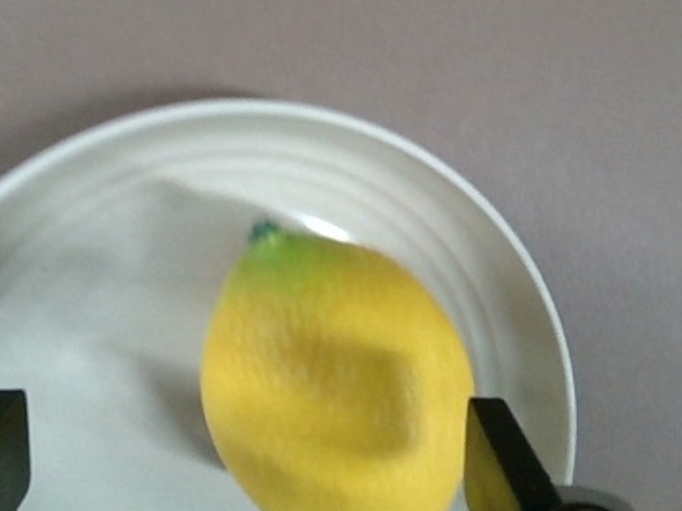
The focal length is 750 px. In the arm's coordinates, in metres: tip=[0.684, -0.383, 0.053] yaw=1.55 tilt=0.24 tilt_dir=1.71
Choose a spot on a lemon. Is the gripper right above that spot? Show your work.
Lemon: pixel (336, 393)
Going straight down, the gripper lands at: (243, 419)
Offset right in the image ≈ 0.020 m
Offset up in the image ≈ 0.006 m
Image right, in the arm's axes = (cos(yaw), sin(yaw)) = (cos(1.55), sin(1.55)) = (0.021, 1.000)
Image up, in the arm's axes = (-sin(yaw), cos(yaw)) = (-1.000, 0.021)
Move = offset right × image right + offset up × image up = 0.020 × (0.021, 1.000) + 0.006 × (-1.000, 0.021) = (-0.006, 0.020) m
Target = tip + move = (0.684, -0.383) + (-0.006, 0.020) = (0.678, -0.363) m
Length of the move = √((-0.006)² + 0.020²) = 0.021 m
Lined up (within 0.02 m)? 0.021 ≥ 0.02, so no
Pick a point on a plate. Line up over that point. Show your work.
Plate: pixel (23, 297)
Going straight down, the gripper lands at: (243, 419)
Offset right in the image ≈ -0.051 m
Offset up in the image ≈ 0.023 m
Image right, in the arm's axes = (cos(yaw), sin(yaw)) = (cos(1.55), sin(1.55)) = (0.021, 1.000)
Image up, in the arm's axes = (-sin(yaw), cos(yaw)) = (-1.000, 0.021)
Move = offset right × image right + offset up × image up = -0.051 × (0.021, 1.000) + 0.023 × (-1.000, 0.021) = (-0.024, -0.051) m
Target = tip + move = (0.684, -0.383) + (-0.024, -0.051) = (0.660, -0.434) m
Length of the move = √((-0.024)² + (-0.051)²) = 0.056 m
Lined up before moving (within 0.02 m)? 0.056 ≥ 0.02, so no
